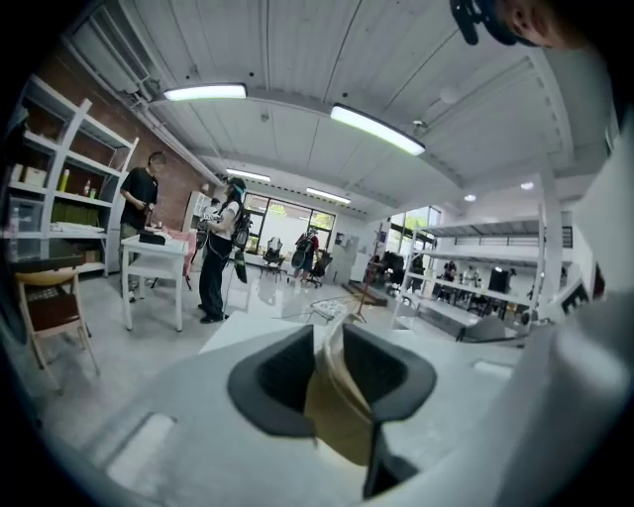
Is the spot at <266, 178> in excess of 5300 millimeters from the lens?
No
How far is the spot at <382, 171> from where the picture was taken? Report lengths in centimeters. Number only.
271.3
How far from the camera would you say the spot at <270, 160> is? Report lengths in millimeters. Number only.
3100
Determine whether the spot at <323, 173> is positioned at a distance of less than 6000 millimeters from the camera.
Yes
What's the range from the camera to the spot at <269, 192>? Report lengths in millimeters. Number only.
4443
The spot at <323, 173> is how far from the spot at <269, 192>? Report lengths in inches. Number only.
79.8
